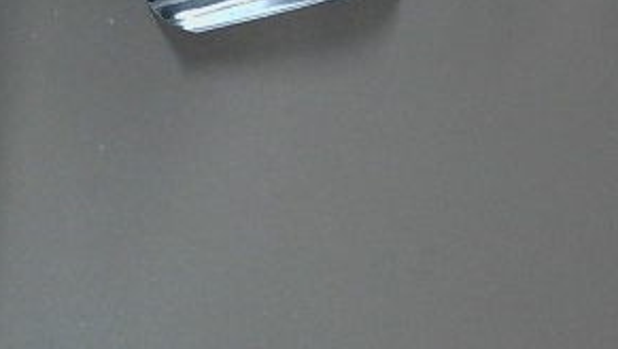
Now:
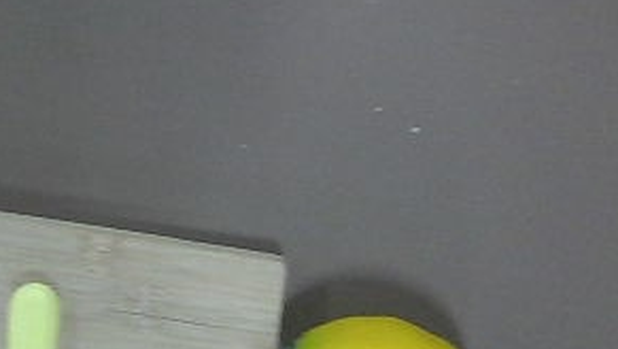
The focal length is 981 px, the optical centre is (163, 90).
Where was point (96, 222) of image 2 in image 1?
out of view
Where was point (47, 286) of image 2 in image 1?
out of view
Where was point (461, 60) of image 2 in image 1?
out of view
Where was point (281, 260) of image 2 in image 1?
out of view
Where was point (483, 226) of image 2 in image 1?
out of view
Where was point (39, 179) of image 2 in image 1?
out of view
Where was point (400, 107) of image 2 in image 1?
out of view
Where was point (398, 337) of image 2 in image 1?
out of view
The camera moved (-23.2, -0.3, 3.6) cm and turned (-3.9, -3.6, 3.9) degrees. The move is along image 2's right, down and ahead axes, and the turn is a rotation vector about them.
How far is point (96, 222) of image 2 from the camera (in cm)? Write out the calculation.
Match in image 1: out of view, so can't triangulate
Depth by eye: about 45.6 cm
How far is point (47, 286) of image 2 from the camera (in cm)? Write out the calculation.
Match in image 1: out of view, so can't triangulate
Depth by eye: about 43.7 cm
